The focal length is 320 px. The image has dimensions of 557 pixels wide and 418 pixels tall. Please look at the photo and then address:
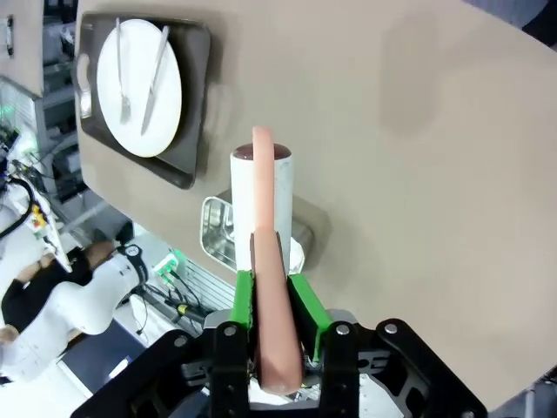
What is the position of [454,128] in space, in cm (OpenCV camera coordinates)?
(20.1, -9.9, 31.6)

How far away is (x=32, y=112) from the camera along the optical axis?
1.201 metres

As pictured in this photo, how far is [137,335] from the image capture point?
1113 millimetres

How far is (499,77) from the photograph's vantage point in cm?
26.3

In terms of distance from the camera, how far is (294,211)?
0.479m

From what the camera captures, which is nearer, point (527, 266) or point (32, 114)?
point (527, 266)

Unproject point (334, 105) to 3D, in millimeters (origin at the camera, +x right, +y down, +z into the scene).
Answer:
(69, -135, 376)

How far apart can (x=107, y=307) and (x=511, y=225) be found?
862 millimetres

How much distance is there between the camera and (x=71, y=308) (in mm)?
652

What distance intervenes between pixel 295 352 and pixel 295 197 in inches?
14.46

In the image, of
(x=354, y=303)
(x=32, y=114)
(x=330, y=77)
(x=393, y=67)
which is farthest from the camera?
(x=32, y=114)

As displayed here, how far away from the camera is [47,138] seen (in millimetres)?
1317

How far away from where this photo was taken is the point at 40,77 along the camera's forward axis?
110.3 cm

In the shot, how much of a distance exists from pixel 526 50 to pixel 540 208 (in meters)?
0.190

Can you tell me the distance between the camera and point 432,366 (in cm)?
8.6

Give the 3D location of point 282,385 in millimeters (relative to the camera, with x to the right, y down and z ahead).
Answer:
(1, 60, 100)

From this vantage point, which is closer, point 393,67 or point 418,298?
point 393,67

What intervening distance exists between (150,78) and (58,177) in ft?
5.153

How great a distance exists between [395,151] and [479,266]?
19.8cm

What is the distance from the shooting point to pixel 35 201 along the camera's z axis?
5.055 ft

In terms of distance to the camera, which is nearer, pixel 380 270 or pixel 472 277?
pixel 472 277

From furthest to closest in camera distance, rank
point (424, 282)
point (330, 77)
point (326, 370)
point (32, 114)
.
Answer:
point (32, 114), point (424, 282), point (330, 77), point (326, 370)

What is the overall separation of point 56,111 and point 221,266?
1.727 metres
